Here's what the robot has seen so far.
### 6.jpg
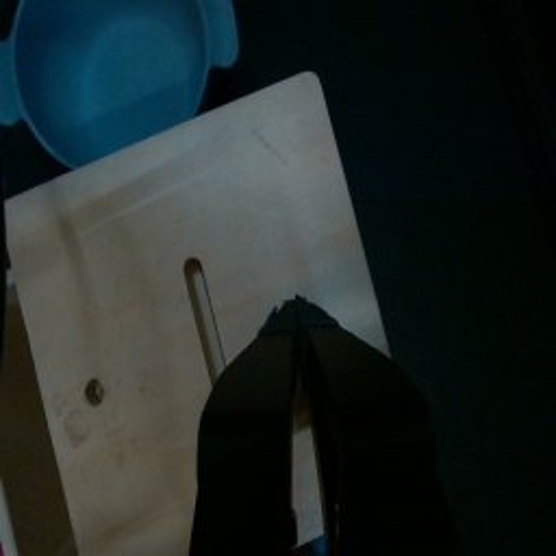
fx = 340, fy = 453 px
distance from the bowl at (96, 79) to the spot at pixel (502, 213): 0.32 meters
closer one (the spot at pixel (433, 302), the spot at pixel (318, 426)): the spot at pixel (318, 426)
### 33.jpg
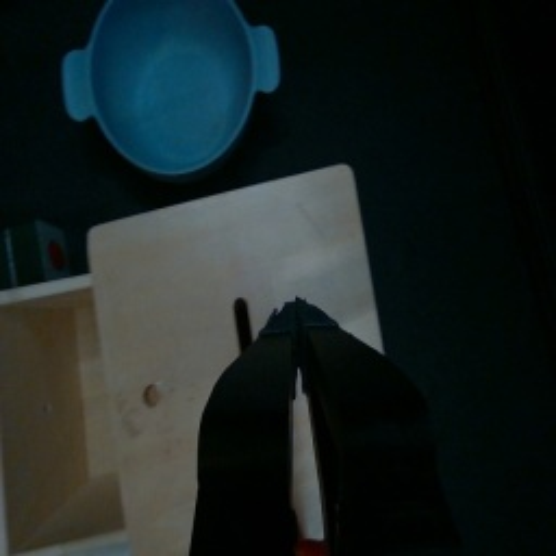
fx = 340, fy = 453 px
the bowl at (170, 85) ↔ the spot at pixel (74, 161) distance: 0.09 meters
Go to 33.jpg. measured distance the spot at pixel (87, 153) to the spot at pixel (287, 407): 0.29 meters
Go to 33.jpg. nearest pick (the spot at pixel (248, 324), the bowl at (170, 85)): the spot at pixel (248, 324)
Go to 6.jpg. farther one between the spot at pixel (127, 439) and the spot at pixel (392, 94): the spot at pixel (392, 94)
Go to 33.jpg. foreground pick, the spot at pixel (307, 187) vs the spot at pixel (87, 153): the spot at pixel (307, 187)
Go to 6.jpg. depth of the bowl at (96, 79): 0.25 meters
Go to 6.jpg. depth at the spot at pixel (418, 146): 0.27 meters
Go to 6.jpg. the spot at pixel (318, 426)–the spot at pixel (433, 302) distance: 0.18 meters
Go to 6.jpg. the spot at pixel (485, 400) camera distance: 0.26 meters
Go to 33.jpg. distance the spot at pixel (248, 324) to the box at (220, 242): 0.04 meters
